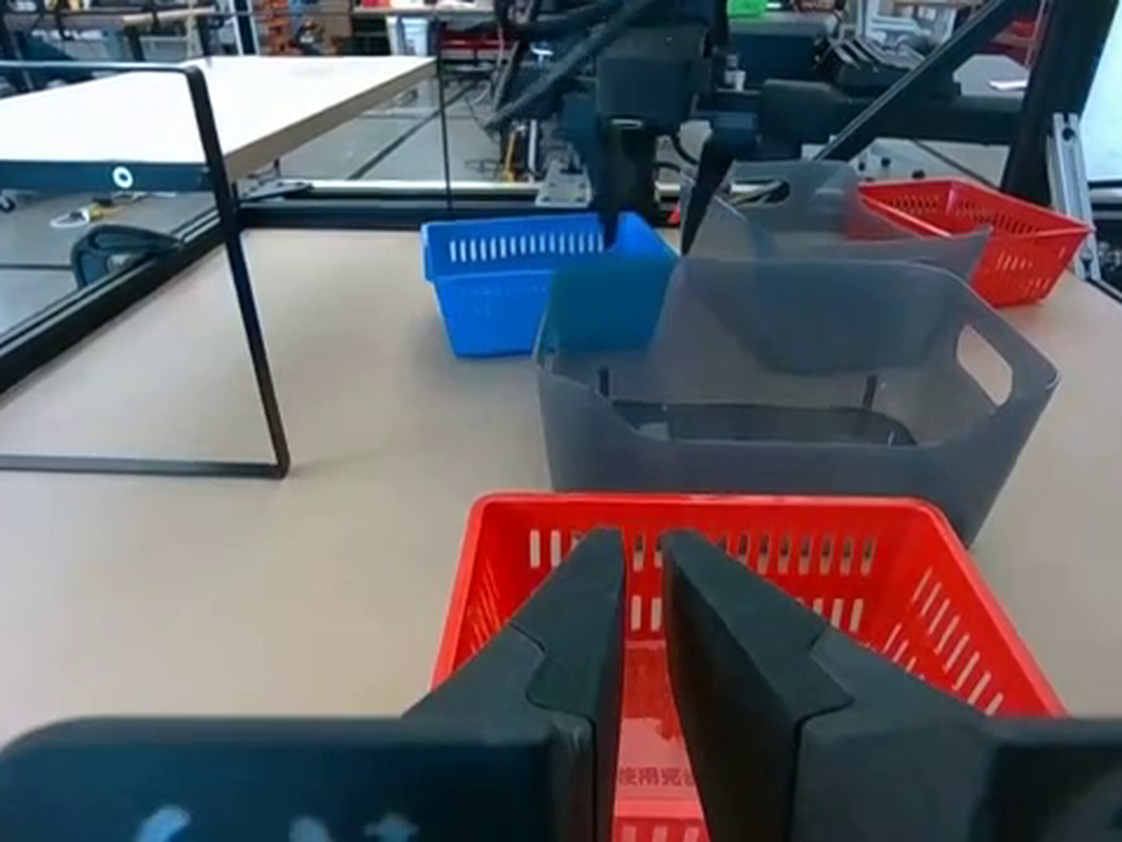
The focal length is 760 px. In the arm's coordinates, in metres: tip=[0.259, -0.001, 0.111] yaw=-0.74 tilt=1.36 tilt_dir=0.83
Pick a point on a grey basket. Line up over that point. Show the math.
Grey basket: pixel (798, 389)
Spot straight below the gripper: below the picture
Error right in the picture ≈ 0.113 m
Error up in the picture ≈ 0.285 m
Picture right, in the arm's axes = (cos(yaw), sin(yaw)) = (cos(-0.74), sin(-0.74)) = (0.738, -0.674)
Picture up, in the arm's axes = (-sin(yaw), cos(yaw)) = (0.674, 0.738)
Move = error right × picture right + error up × picture up = 0.113 × (0.738, -0.674) + 0.285 × (0.674, 0.738) = (0.275, 0.134) m
New position = tip + move = (0.259, -0.001) + (0.275, 0.134) = (0.534, 0.133) m
Length of the move = √(0.275² + 0.134²) = 0.306 m
Lined up before moving (within 0.02 m)? 0.306 ≥ 0.02, so no
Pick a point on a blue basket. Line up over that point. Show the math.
Blue basket: pixel (487, 316)
Spot straight below the gripper: below the picture
Error right in the picture ≈ -0.066 m
Error up in the picture ≈ 0.360 m
Picture right, in the arm's axes = (cos(yaw), sin(yaw)) = (cos(-0.74), sin(-0.74)) = (0.738, -0.674)
Picture up, in the arm's axes = (-sin(yaw), cos(yaw)) = (0.674, 0.738)
Move = error right × picture right + error up × picture up = -0.066 × (0.738, -0.674) + 0.360 × (0.674, 0.738) = (0.194, 0.310) m
New position = tip + move = (0.259, -0.001) + (0.194, 0.310) = (0.453, 0.309) m
Length of the move = √(0.194² + 0.310²) = 0.366 m
Lined up before moving (within 0.02 m)? 0.366 ≥ 0.02, so no
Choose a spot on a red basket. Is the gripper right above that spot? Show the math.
Red basket: pixel (866, 557)
Spot straight below the gripper: below the picture
Error right in the picture ≈ 0.088 m
Error up in the picture ≈ 0.110 m
Picture right, in the arm's axes = (cos(yaw), sin(yaw)) = (cos(-0.74), sin(-0.74)) = (0.738, -0.674)
Picture up, in the arm's axes = (-sin(yaw), cos(yaw)) = (0.674, 0.738)
Move = error right × picture right + error up × picture up = 0.088 × (0.738, -0.674) + 0.110 × (0.674, 0.738) = (0.139, 0.022) m
New position = tip + move = (0.259, -0.001) + (0.139, 0.022) = (0.398, 0.021) m
Length of the move = √(0.139² + 0.022²) = 0.141 m
Lined up (within 0.02 m)? 0.141 ≥ 0.02, so no
